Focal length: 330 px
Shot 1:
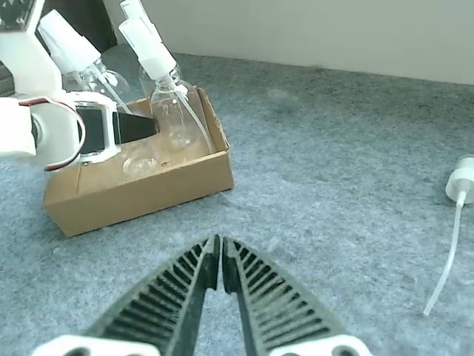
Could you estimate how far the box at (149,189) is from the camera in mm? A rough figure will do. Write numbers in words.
two hundred eighty millimetres

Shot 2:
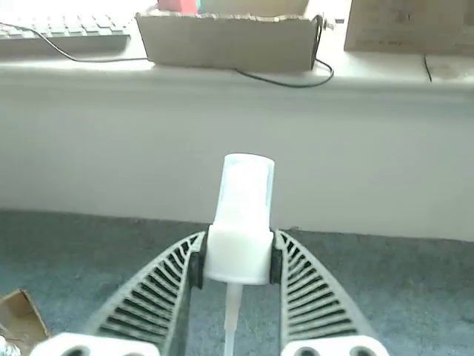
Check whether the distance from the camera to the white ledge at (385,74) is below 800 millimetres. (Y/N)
Y

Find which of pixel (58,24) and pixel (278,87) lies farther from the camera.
pixel (58,24)

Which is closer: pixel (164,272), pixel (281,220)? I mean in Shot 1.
pixel (164,272)

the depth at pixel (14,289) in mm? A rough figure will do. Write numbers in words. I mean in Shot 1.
two hundred fifty-six millimetres

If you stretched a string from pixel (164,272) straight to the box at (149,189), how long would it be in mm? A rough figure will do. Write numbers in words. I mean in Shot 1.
one hundred eighty-five millimetres

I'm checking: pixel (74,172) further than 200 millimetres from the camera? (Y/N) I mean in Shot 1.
Y

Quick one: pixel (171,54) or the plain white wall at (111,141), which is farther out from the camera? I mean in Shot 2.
the plain white wall at (111,141)

